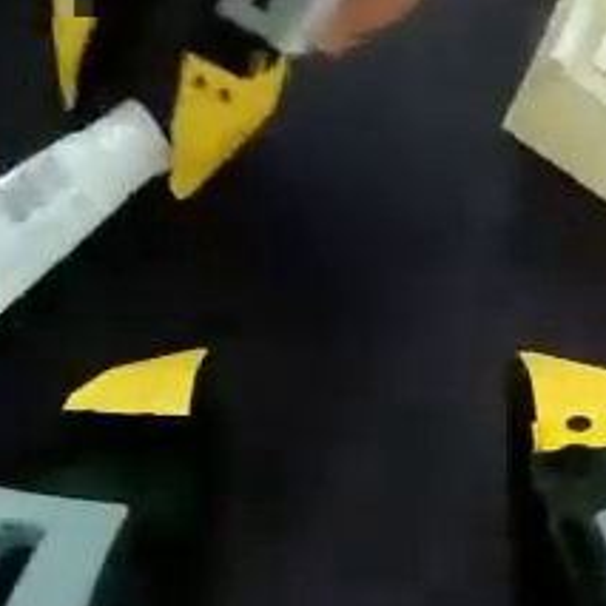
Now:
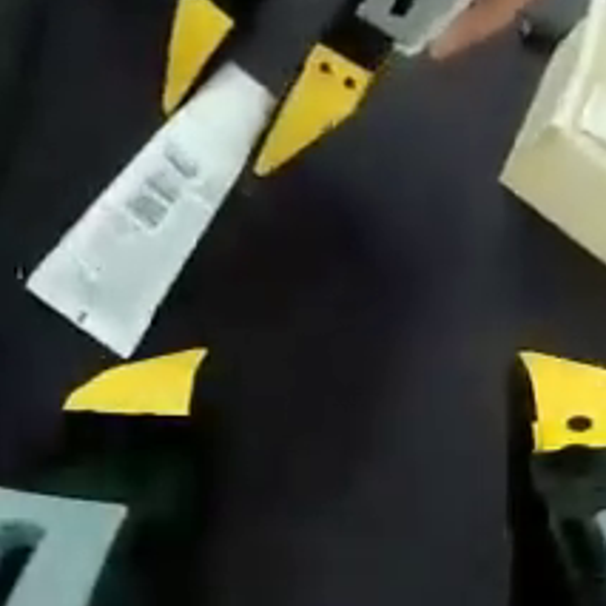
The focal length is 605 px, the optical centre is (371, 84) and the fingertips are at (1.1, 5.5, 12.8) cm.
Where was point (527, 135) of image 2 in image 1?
[533, 76]
